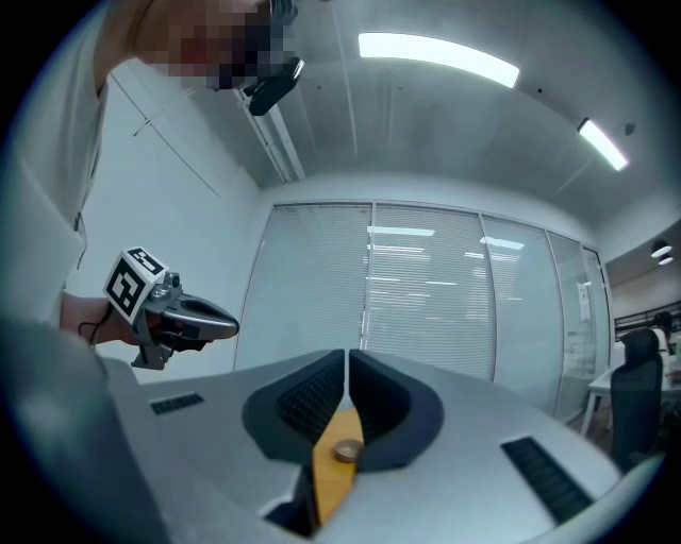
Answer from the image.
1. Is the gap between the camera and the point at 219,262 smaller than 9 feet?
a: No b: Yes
b: Yes
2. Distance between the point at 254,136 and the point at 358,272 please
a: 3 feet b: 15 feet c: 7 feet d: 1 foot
c: 7 feet
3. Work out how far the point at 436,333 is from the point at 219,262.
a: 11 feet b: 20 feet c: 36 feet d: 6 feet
d: 6 feet
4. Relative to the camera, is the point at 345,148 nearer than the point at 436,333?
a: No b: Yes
a: No
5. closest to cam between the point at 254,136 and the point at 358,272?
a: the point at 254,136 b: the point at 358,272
b: the point at 358,272
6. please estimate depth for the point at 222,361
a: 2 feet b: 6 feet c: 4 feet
c: 4 feet
